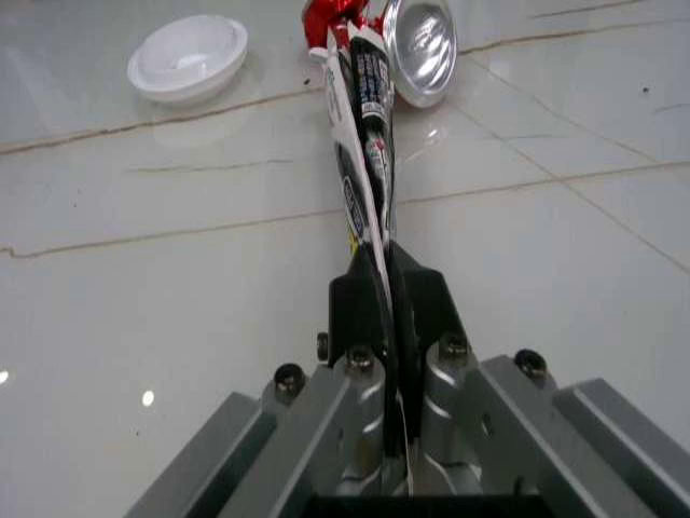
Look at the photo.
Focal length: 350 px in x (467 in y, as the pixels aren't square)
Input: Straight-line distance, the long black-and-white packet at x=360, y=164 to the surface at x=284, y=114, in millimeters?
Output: 113 mm.
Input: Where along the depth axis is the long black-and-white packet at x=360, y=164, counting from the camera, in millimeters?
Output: 136 mm.
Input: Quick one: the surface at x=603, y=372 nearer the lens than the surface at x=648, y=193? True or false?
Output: True.
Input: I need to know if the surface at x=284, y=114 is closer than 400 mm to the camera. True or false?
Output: True.
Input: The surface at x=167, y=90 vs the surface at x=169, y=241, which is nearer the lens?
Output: The surface at x=169, y=241.
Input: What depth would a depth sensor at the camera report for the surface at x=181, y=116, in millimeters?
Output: 248 mm.
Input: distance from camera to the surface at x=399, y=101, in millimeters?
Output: 220 mm.
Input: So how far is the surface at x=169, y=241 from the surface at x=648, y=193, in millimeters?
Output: 227 mm.
